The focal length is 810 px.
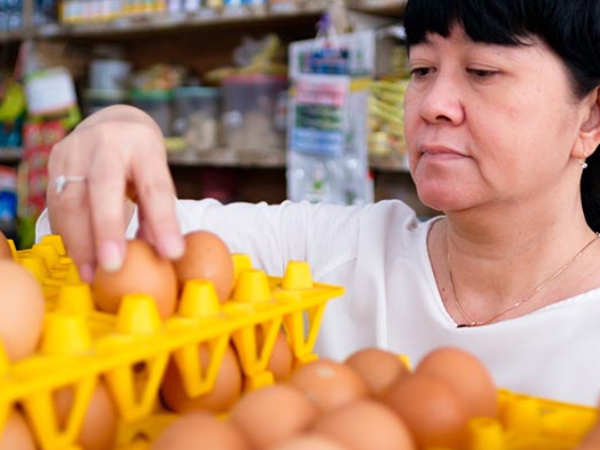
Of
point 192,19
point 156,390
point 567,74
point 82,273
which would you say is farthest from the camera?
point 192,19

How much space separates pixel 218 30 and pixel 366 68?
1054 mm

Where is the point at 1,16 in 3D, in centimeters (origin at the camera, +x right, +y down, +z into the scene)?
(-135, -94, 358)

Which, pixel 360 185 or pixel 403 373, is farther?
pixel 360 185

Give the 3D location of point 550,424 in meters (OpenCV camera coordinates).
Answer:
(0.18, 0.14, 0.61)

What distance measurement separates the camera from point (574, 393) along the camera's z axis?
3.69ft

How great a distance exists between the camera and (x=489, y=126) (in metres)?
1.10

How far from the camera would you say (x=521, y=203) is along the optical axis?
1.21 m

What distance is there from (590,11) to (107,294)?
794 millimetres

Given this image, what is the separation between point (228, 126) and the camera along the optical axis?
3.06 m

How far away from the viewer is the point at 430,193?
45.2 inches

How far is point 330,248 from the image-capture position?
4.93ft

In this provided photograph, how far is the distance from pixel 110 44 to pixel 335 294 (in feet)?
10.2

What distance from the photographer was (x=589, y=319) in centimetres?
117

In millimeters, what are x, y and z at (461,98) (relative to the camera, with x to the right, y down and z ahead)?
(222, -175, 1110)

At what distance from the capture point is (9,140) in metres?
3.55

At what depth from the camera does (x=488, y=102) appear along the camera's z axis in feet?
3.63

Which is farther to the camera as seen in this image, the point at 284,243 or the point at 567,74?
the point at 284,243

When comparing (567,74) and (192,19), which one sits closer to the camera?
(567,74)

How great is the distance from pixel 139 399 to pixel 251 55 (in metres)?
2.45

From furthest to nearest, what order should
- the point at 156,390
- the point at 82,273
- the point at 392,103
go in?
the point at 392,103 → the point at 82,273 → the point at 156,390

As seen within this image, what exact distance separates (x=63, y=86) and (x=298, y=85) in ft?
3.70

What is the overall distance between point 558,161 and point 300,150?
4.79ft
